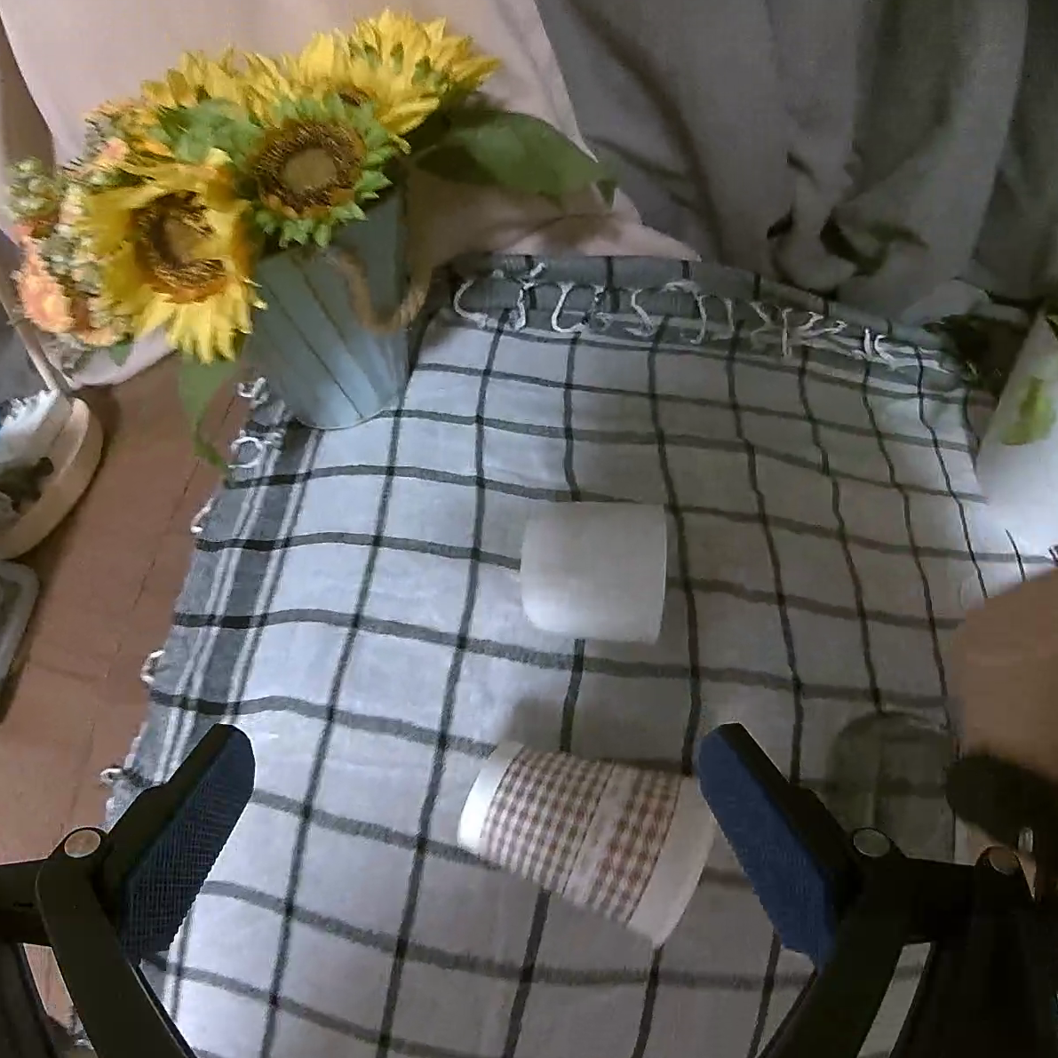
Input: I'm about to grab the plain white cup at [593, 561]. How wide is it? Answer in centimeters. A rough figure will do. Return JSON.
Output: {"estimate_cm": 6}
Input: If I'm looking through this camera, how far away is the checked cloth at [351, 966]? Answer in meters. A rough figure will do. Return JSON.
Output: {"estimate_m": 0.21}
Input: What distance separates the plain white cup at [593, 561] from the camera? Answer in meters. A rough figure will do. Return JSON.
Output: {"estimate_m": 0.23}
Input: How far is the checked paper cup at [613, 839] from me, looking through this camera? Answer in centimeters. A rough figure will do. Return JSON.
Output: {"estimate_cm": 18}
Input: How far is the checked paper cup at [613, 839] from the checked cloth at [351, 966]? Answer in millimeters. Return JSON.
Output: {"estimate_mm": 148}
